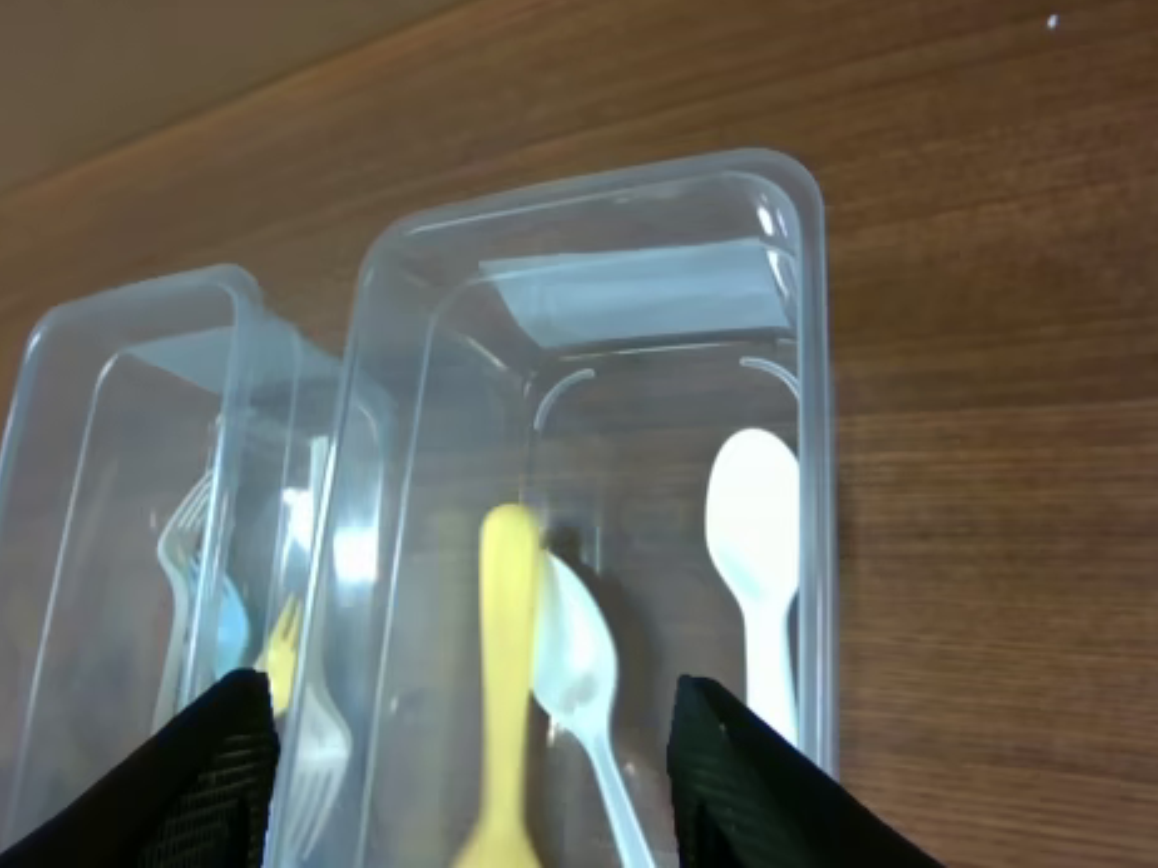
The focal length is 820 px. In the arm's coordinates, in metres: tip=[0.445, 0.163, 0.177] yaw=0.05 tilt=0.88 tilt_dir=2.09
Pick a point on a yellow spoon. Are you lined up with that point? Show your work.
Yellow spoon: pixel (497, 575)
Going straight down, the gripper lands at: (763, 703)
Offset right in the picture: about -0.090 m
Offset up in the picture: about 0.044 m
Picture right, in the arm's axes = (cos(yaw), sin(yaw)) = (cos(0.05), sin(0.05)) = (0.999, 0.050)
Picture up, in the arm's axes = (-sin(yaw), cos(yaw)) = (-0.050, 0.999)
Move = offset right * picture right + offset up * picture up = -0.090 * (0.999, 0.050) + 0.044 * (-0.050, 0.999) = (-0.092, 0.039) m
Goal = tip + move = (0.445, 0.163) + (-0.092, 0.039) = (0.353, 0.202) m
Distance to move = sqrt((-0.092)^2 + 0.039^2) = 0.100 m
Lined up (within 0.02 m)? 0.100 >= 0.02, so no
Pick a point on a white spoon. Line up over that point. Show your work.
White spoon: pixel (755, 487)
Going straight down, the gripper lands at: (763, 703)
Offset right in the picture: about 0.006 m
Offset up in the picture: about 0.065 m
Picture right, in the arm's axes = (cos(yaw), sin(yaw)) = (cos(0.05), sin(0.05)) = (0.999, 0.050)
Picture up, in the arm's axes = (-sin(yaw), cos(yaw)) = (-0.050, 0.999)
Move = offset right * picture right + offset up * picture up = 0.006 * (0.999, 0.050) + 0.065 * (-0.050, 0.999) = (0.003, 0.065) m
Goal = tip + move = (0.445, 0.163) + (0.003, 0.065) = (0.448, 0.228) m
Distance to move = sqrt(0.003^2 + 0.065^2) = 0.065 m
Lined up before moving (within 0.02 m)? 0.065 >= 0.02, so no
